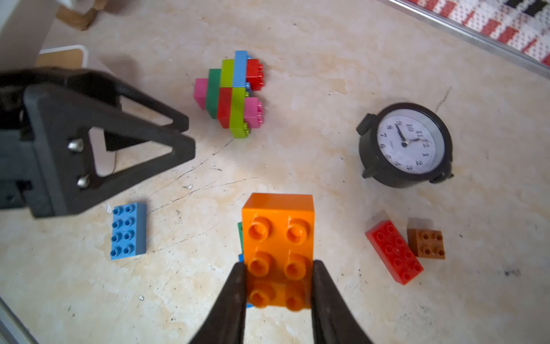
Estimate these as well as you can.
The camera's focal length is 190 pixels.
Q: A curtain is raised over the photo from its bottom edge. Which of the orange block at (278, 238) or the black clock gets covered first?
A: the orange block
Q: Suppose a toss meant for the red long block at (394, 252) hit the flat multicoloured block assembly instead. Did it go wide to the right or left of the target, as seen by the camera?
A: left
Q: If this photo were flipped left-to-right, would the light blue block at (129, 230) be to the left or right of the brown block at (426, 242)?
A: right
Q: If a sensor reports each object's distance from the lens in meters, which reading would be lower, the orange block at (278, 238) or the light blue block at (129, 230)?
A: the orange block
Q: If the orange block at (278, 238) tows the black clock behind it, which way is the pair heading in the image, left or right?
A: left
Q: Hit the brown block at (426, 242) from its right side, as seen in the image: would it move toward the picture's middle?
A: yes
